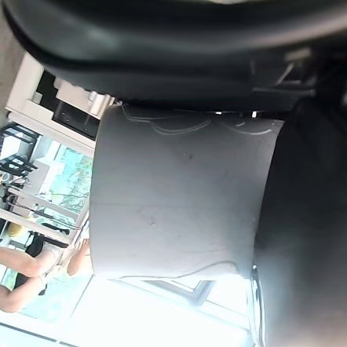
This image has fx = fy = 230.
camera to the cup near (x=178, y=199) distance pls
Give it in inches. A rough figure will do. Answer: 3 inches
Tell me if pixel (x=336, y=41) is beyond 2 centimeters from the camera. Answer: yes
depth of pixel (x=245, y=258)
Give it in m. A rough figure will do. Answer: 0.07 meters
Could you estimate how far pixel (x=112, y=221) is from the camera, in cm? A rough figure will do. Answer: 7 centimeters
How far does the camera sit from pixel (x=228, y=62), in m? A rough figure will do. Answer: 0.05 meters
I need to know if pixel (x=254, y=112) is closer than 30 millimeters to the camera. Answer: no
